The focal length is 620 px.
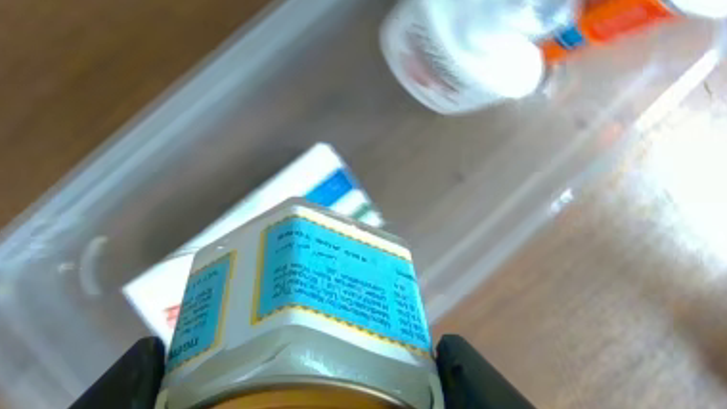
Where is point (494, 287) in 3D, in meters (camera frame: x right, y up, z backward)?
(0.072, -0.045, -0.358)

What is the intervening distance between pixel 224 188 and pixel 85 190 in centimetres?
9.3

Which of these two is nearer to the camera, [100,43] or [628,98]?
[100,43]

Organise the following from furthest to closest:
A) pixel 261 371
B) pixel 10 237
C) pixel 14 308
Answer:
pixel 14 308
pixel 10 237
pixel 261 371

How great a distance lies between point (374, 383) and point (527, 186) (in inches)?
11.70

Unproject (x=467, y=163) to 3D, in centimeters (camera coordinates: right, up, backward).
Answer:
(5.7, 2.3, -35.2)

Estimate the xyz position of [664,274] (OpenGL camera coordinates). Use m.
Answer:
(0.171, -0.039, -0.374)

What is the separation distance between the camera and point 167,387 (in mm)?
82

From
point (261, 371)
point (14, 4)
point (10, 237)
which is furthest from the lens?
point (14, 4)

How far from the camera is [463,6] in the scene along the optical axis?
242mm

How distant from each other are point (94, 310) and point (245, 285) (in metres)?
0.27

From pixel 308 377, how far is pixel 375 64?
28.5 cm

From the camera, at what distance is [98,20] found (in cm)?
31.6

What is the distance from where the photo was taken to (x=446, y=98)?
11.66 inches

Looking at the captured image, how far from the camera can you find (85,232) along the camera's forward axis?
0.32 meters

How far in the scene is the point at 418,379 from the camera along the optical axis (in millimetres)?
81

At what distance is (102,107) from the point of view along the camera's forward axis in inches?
12.53

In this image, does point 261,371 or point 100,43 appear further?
point 100,43

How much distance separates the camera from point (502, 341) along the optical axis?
0.36 meters

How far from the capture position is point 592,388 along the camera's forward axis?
0.37 metres

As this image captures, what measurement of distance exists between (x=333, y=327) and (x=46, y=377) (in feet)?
0.70

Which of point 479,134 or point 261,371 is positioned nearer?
point 261,371
